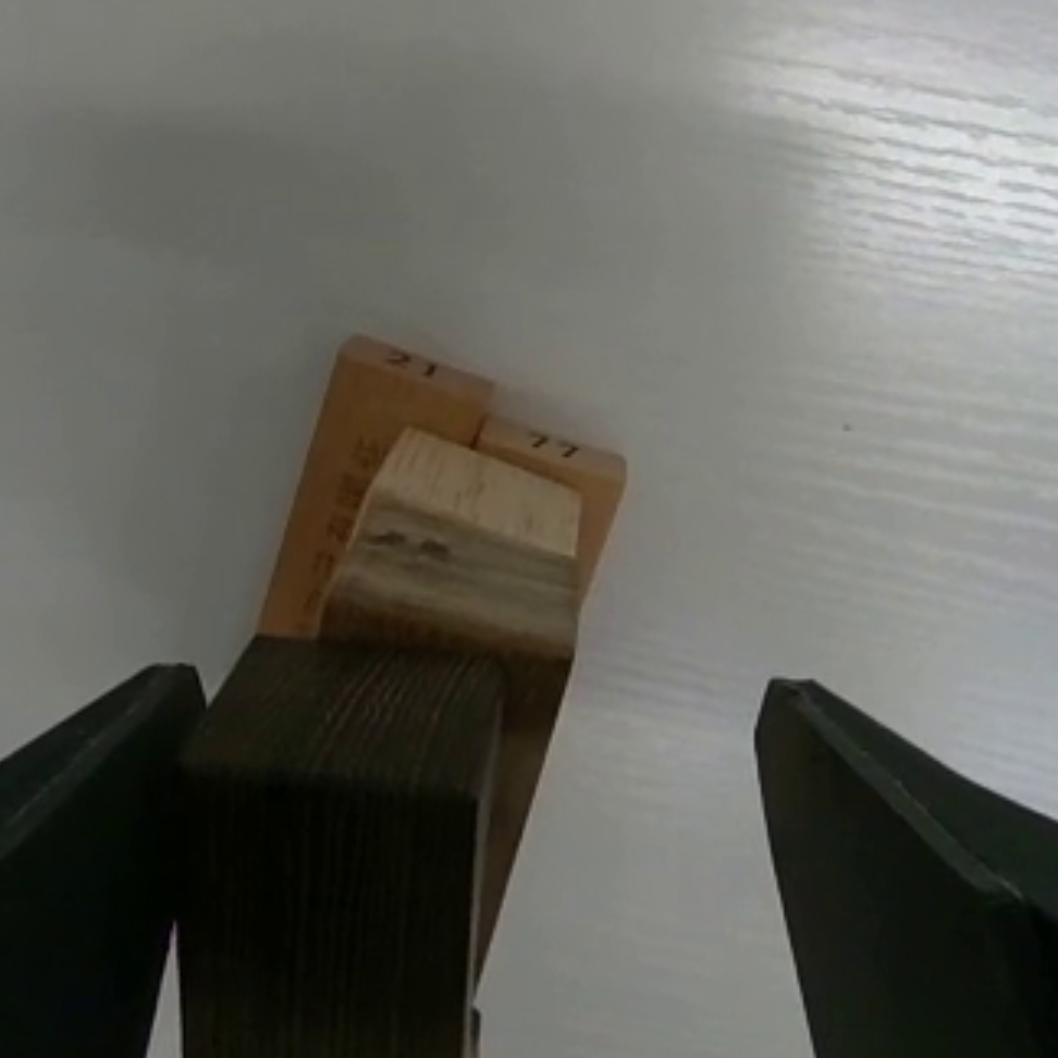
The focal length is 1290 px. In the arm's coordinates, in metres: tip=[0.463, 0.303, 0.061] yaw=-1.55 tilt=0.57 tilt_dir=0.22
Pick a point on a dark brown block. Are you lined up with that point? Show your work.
Dark brown block: at (334, 775)
Where the gripper would land: (469, 701)
Gap right in the picture ≈ -0.009 m
Gap up in the picture ≈ 0.005 m, ignoring height (the point only appears below the landing spot because of the viewpoint)
Picture right, in the arm's axes = (cos(yaw), sin(yaw)) = (cos(-1.55), sin(-1.55)) = (0.021, -1.000)
Picture up, in the arm's axes = (-sin(yaw), cos(yaw)) = (1.000, 0.021)
Move = gap right × picture right + gap up × picture up = -0.009 × (0.021, -1.000) + 0.005 × (1.000, 0.021) = (0.005, 0.009) m
New position = tip + move = (0.463, 0.303) + (0.005, 0.009) = (0.468, 0.312) m
Distance to move = √(0.005² + 0.009²) = 0.010 m
Lined up (within 0.02 m)? 0.010 < 0.02, so yes
